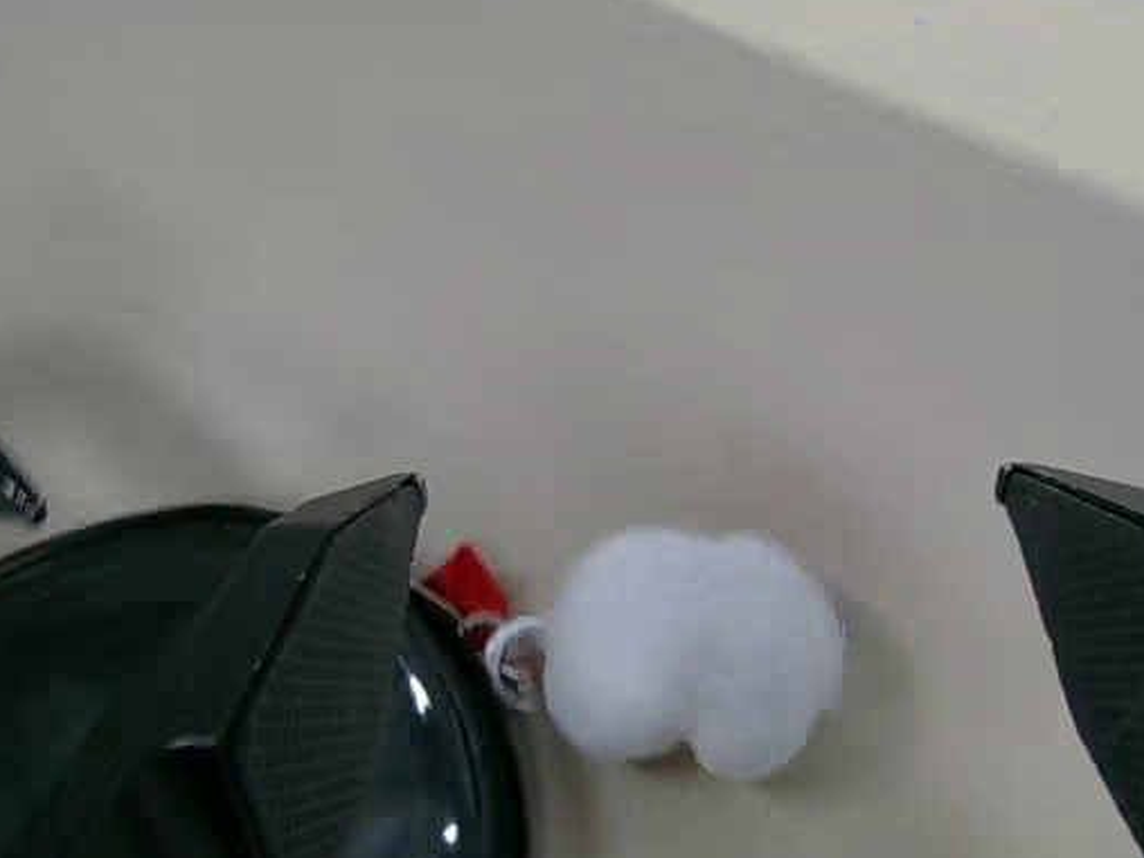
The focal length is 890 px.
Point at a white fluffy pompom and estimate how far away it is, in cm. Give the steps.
Position in the image: (694, 640)
Opposite edges: (549, 645), (843, 664)
Apparent size = sqrt((843 - 549)**2 + (664 - 645)**2) = 295 px
Physical size ~ 6.4 cm
Distance = focal length * physical size / apparent size = 890 * 6.4 / 295 = 19.3 cm
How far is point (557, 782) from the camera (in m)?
0.20
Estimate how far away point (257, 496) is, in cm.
24.8
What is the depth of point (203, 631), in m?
0.07
